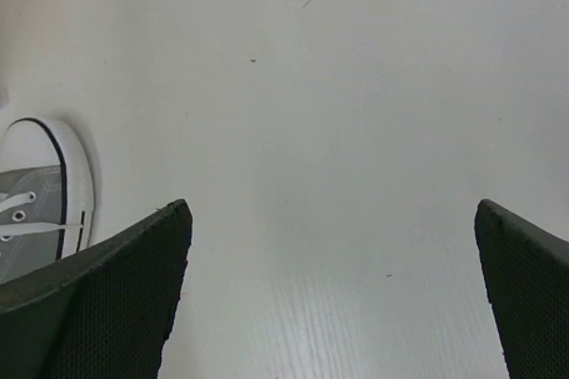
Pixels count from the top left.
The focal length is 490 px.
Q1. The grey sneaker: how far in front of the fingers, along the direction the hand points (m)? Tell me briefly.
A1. Approximately 0.140 m.

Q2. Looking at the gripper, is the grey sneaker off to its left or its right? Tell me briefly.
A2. Should be left.

